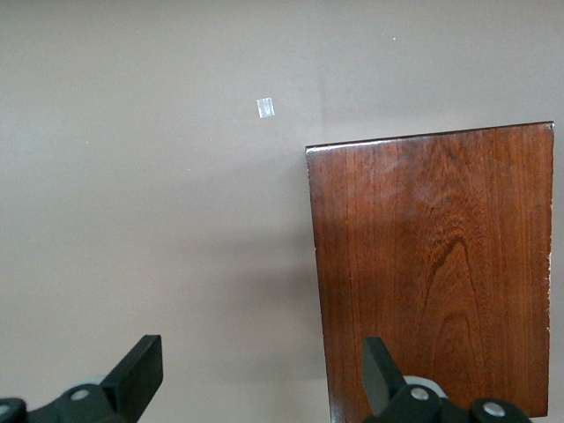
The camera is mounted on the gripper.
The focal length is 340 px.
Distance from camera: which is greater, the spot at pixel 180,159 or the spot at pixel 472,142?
spot at pixel 180,159
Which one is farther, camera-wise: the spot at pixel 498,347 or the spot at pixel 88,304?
spot at pixel 88,304
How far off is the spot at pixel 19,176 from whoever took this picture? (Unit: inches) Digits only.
23.8
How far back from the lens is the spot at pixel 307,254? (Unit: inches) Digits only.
23.5
